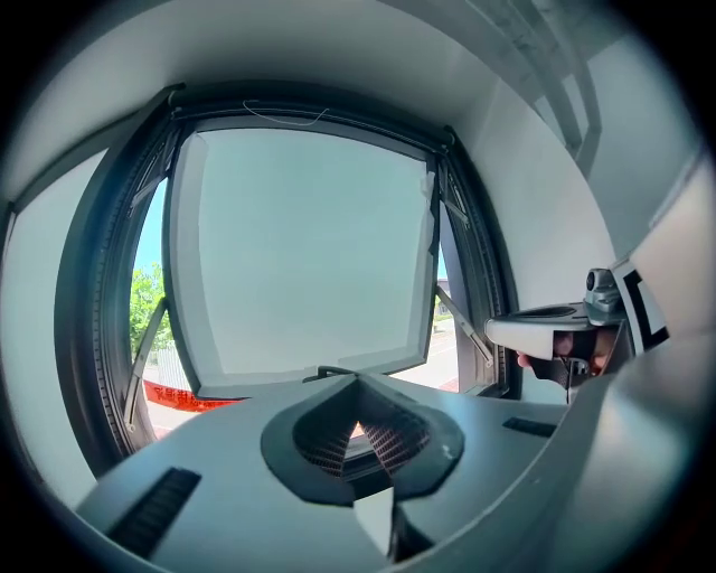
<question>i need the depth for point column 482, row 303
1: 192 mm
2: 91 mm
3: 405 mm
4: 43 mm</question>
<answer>3</answer>
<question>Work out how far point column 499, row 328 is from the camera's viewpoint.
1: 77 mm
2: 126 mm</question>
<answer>2</answer>
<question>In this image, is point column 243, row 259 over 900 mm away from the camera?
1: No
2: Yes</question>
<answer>1</answer>
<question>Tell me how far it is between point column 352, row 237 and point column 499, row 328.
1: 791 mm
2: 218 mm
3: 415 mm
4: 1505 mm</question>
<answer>3</answer>
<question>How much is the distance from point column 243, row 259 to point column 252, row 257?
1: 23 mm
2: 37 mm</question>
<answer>1</answer>
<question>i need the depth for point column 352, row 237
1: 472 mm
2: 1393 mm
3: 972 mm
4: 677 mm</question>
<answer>1</answer>
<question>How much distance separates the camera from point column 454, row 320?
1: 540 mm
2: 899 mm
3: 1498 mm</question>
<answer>1</answer>
